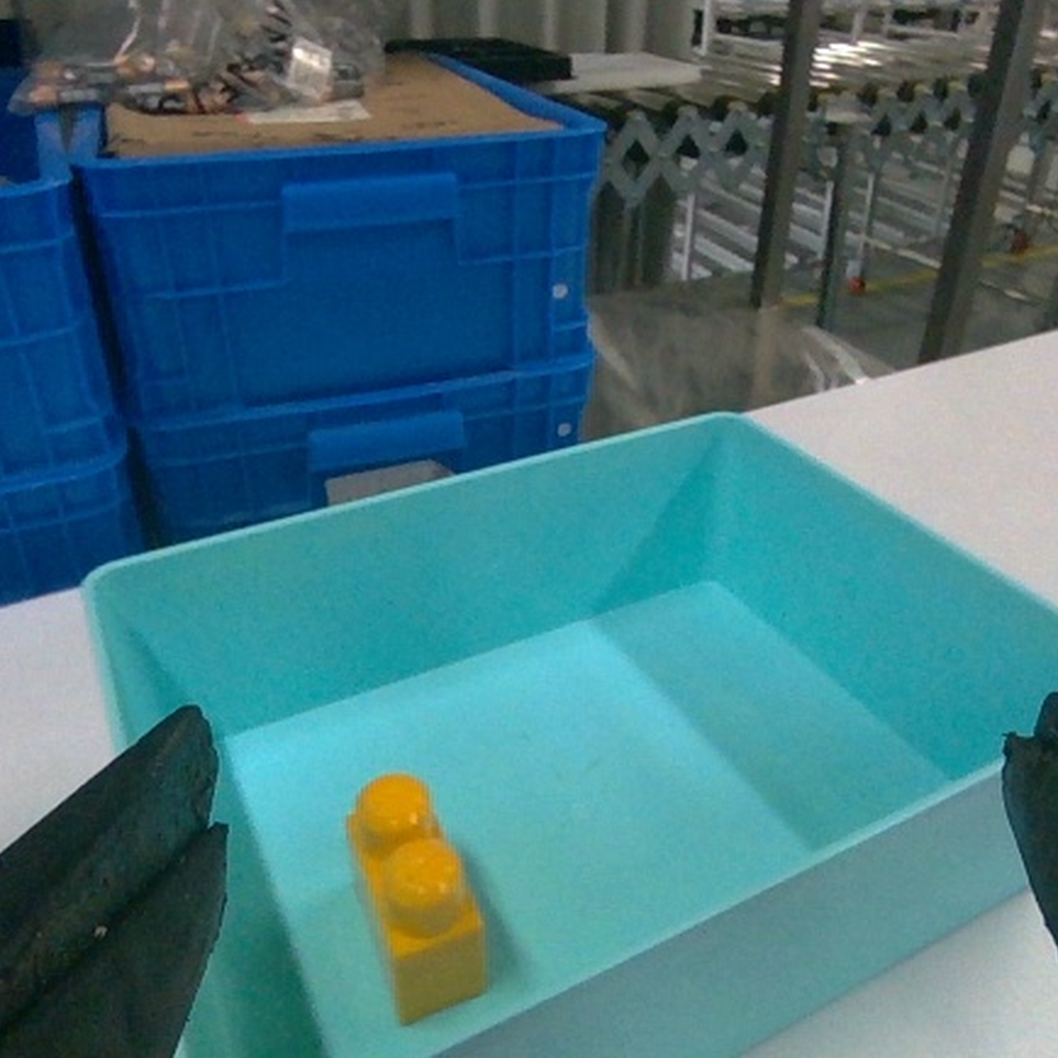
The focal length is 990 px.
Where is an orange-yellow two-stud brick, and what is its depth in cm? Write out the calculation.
Location: (415, 925)
Opposite edges: (389, 776), (450, 1005)
Apparent size = √((450 - 389)² + (1005 - 776)²) = 237 px
Real size ≈ 7.5 cm
Distance = focal length · real size / apparent size = 990 · 7.5 / 237 = 31.3 cm
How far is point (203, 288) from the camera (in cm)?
57.1
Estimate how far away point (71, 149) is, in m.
0.553
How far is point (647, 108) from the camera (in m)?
1.715
